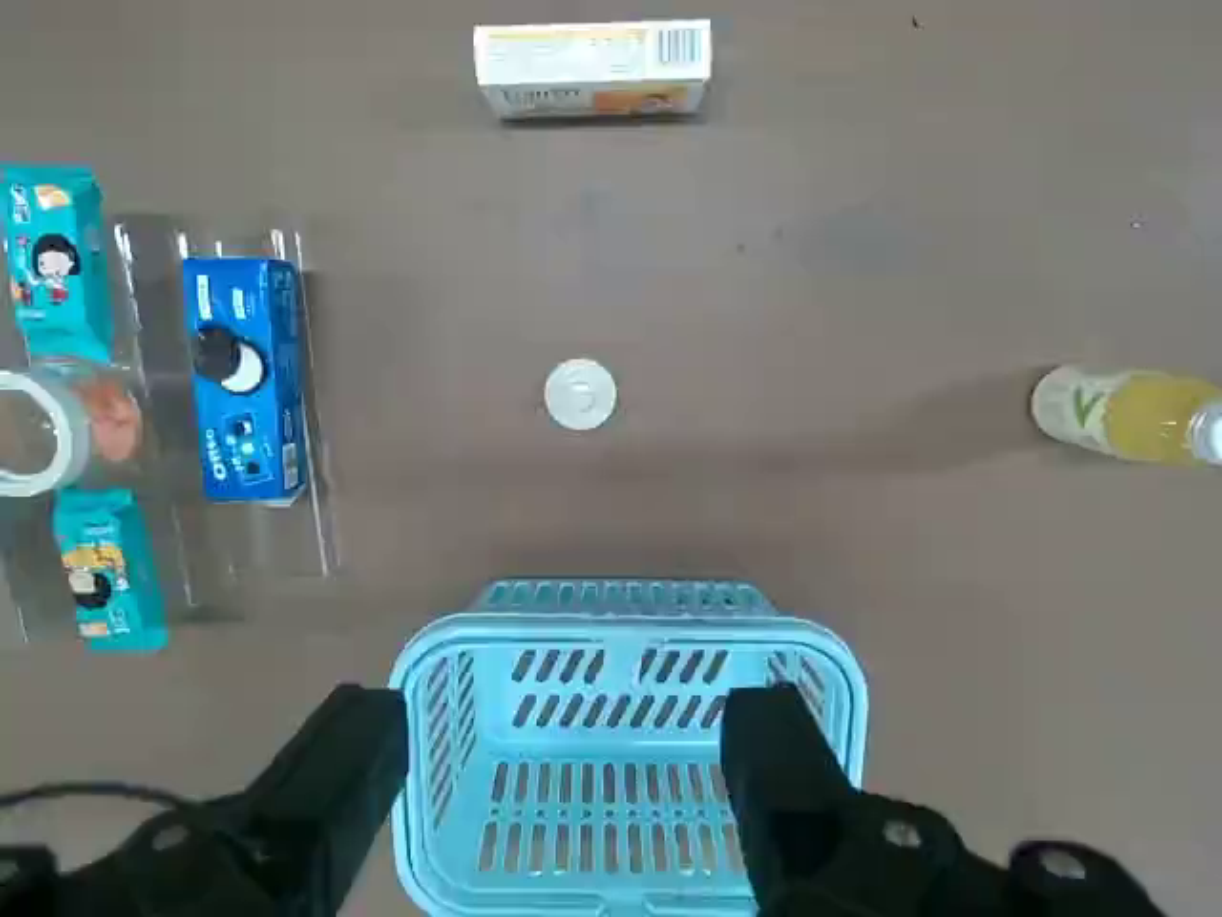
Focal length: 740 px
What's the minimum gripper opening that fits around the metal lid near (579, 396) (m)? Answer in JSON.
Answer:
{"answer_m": 0.061}
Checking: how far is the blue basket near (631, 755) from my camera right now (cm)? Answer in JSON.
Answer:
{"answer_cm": 68.1}
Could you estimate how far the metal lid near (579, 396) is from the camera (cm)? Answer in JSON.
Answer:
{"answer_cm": 61.8}
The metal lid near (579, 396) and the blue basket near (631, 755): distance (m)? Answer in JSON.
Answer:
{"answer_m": 0.335}
